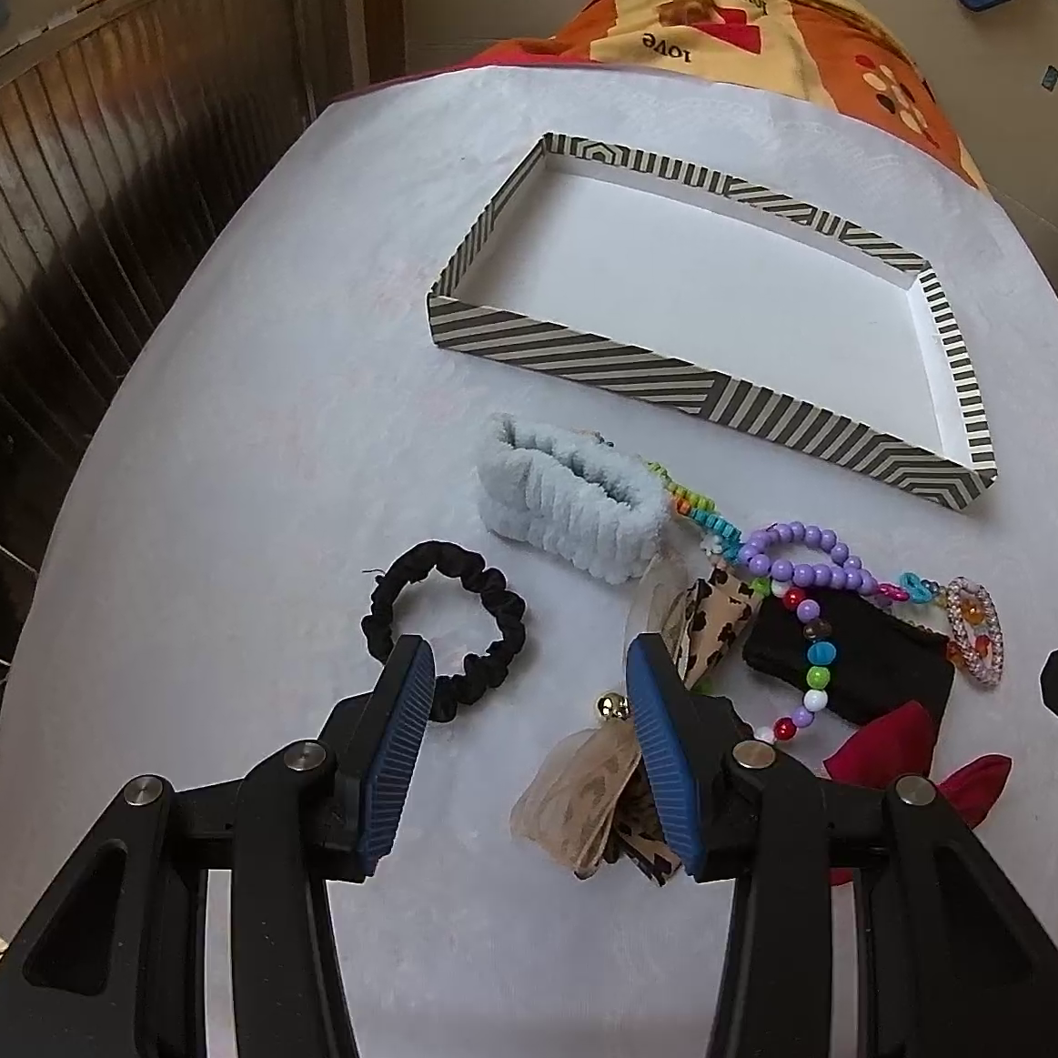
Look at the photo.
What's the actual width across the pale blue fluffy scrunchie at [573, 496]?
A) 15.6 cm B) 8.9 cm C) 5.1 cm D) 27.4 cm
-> C)
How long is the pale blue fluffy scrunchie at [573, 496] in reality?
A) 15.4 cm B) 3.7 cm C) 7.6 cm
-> C)
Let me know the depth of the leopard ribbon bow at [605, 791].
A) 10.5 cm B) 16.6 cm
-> B)
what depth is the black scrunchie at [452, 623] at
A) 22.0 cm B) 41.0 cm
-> A)
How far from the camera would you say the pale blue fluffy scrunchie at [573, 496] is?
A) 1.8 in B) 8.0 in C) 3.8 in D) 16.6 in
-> B)
